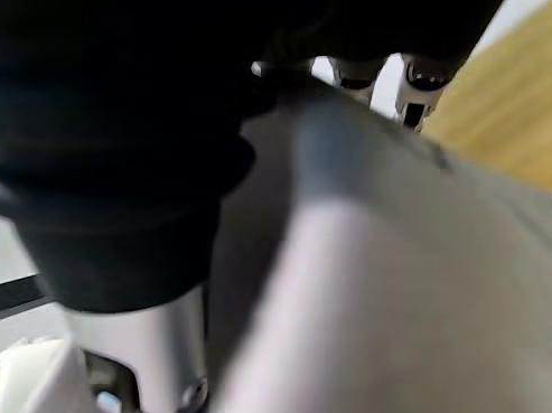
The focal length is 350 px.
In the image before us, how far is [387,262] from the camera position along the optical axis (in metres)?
0.07

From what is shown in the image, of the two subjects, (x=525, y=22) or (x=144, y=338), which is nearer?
(x=144, y=338)

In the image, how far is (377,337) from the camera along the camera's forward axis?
0.07m

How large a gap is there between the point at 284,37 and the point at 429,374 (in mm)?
71

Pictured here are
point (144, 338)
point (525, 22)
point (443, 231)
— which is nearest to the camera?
point (144, 338)

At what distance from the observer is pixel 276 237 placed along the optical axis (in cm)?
8.8

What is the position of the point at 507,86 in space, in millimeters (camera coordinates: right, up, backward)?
(99, 50, -154)

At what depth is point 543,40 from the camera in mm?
147

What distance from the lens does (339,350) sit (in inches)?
2.49

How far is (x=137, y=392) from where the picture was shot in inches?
2.73

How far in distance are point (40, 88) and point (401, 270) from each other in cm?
6.9

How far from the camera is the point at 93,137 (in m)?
0.04

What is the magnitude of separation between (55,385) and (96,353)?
5.1 centimetres

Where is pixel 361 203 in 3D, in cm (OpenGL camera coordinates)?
(1.9, 0.1, -8.0)

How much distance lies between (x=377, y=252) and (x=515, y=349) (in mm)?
41

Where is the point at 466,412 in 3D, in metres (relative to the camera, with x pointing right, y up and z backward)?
(0.039, -0.042, -0.068)

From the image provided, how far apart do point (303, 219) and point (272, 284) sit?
0.054 ft

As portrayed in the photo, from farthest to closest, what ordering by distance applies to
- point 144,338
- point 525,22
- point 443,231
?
point 525,22, point 443,231, point 144,338

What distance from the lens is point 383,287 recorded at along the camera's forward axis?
2.83 inches

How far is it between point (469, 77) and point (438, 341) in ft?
0.45

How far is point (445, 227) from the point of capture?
0.282ft

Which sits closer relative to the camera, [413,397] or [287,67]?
[413,397]

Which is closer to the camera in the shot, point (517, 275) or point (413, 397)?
point (413, 397)
